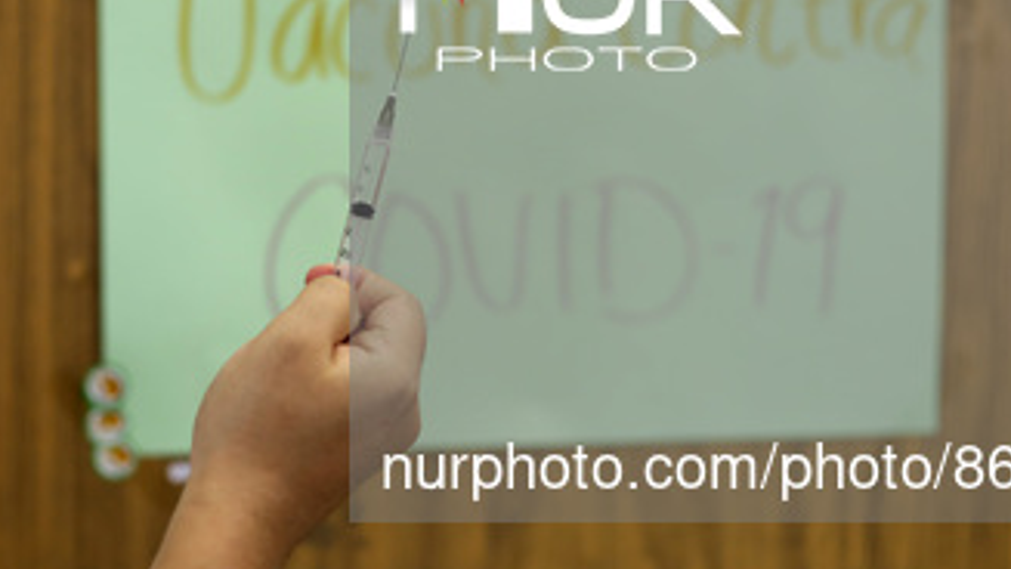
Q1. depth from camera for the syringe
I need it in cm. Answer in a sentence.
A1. The depth of the syringe is 105 centimeters.

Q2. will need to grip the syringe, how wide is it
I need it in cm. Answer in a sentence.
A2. For the syringe, the width is 1 centimeter.

